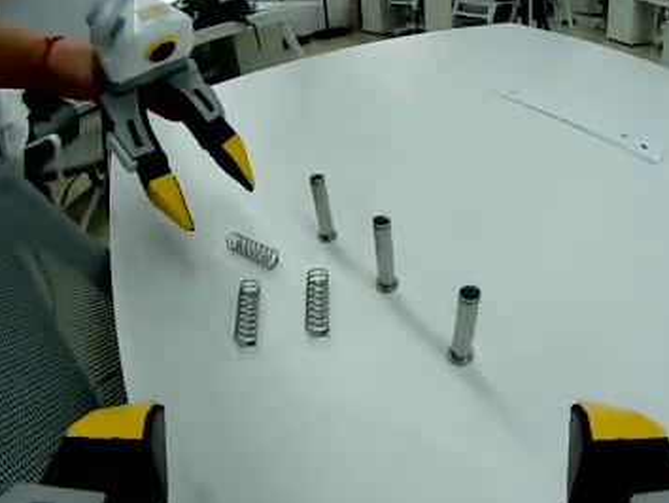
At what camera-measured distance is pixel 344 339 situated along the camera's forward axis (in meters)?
0.261

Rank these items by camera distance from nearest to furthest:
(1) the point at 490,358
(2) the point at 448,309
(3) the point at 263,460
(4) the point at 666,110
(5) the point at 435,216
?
(3) the point at 263,460 → (1) the point at 490,358 → (2) the point at 448,309 → (5) the point at 435,216 → (4) the point at 666,110

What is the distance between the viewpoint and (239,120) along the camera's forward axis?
23.62 inches

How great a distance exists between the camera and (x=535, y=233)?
308 millimetres

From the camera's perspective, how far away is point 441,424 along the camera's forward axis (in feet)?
0.668

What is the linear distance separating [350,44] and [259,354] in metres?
4.445

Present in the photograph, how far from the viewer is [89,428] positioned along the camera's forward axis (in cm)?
8.3

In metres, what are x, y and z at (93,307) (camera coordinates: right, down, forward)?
(-0.238, 0.058, 0.340)

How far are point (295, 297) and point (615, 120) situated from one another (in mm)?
520

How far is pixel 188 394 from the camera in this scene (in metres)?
0.241

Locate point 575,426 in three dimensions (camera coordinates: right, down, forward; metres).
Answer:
(0.069, 0.053, 0.093)

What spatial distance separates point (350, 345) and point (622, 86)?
28.54 inches

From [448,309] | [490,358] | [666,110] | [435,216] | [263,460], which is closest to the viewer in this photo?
[263,460]

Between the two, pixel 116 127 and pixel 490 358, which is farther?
pixel 116 127

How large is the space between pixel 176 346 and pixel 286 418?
4.10 inches

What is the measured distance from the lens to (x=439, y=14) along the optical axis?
3357mm

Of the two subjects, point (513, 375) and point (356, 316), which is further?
point (356, 316)

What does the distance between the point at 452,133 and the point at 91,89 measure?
0.406 m

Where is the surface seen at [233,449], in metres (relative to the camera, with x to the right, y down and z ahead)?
(-0.061, 0.116, 0.208)

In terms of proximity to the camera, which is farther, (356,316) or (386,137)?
(386,137)

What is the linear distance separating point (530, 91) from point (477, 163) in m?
0.278

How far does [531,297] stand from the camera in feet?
0.849

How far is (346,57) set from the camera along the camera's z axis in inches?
32.35
